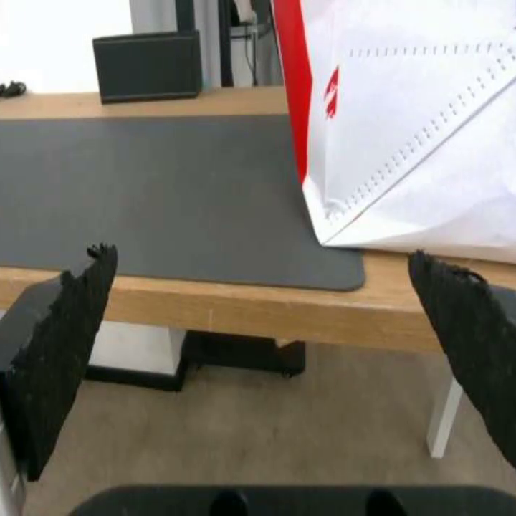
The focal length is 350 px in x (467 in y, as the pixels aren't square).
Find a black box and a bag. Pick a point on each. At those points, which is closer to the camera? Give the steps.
Black box: at (140, 67), depth ≈ 70.3 cm
Bag: at (433, 106), depth ≈ 19.4 cm
Depths: 19.4 < 70.3
Closer to the camera: bag
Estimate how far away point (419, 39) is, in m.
0.188
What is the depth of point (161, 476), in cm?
108.6
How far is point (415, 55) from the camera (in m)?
0.191
